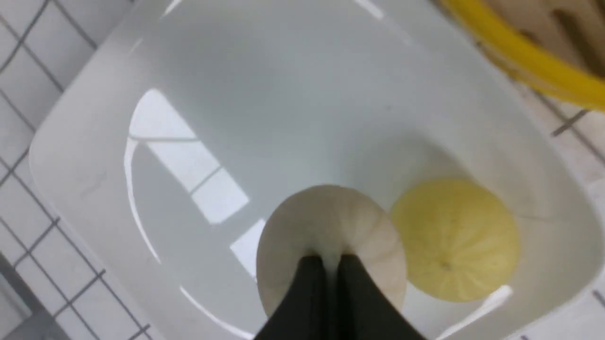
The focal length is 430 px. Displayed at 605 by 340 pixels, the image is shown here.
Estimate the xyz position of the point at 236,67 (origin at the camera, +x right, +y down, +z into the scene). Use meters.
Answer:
(-0.042, -0.061, 0.238)

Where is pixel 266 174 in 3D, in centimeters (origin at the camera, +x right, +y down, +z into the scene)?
(-2.6, -0.2, 24.4)

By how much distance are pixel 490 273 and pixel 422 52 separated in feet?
0.343

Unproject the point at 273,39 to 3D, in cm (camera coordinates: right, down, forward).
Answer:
(-2.0, -7.4, 22.9)

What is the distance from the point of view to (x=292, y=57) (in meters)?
0.227

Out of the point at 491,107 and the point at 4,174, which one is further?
the point at 4,174

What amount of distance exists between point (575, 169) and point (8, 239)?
0.371 m

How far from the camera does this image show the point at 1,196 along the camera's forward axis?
1.035ft

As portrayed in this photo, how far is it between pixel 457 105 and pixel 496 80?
0.021m

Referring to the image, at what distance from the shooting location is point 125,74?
0.255m

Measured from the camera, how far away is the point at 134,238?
0.282m

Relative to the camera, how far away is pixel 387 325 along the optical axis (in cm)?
8.0

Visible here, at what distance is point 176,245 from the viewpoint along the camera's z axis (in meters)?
0.273

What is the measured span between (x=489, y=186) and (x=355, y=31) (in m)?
0.100

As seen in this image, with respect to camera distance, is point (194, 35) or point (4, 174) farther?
point (4, 174)

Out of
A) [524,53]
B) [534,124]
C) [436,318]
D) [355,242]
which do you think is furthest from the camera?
[436,318]

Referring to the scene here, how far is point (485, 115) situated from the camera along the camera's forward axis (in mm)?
196

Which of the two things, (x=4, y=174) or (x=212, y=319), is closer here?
(x=212, y=319)

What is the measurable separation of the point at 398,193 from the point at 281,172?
2.59 inches

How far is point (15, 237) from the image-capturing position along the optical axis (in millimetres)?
319

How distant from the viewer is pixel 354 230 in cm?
12.3

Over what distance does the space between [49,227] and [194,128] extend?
0.475 feet

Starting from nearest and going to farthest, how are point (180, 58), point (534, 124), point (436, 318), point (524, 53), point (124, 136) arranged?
point (524, 53)
point (534, 124)
point (436, 318)
point (180, 58)
point (124, 136)
